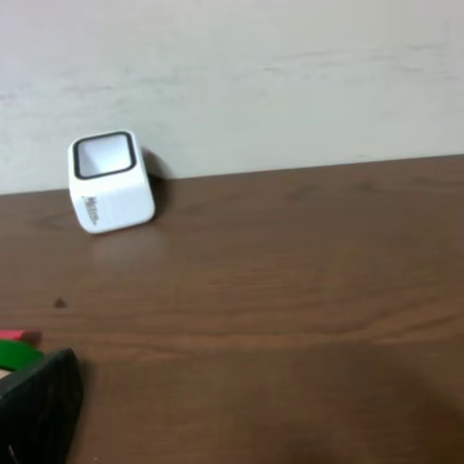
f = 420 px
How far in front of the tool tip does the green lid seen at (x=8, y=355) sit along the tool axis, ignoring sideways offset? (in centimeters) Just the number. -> 12
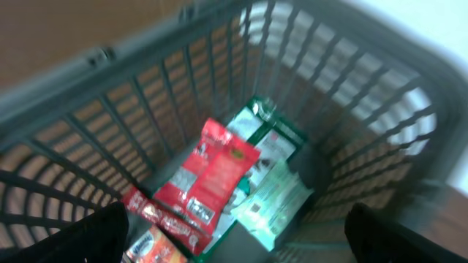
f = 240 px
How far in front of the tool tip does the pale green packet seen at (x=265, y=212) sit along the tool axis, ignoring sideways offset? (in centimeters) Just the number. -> 21
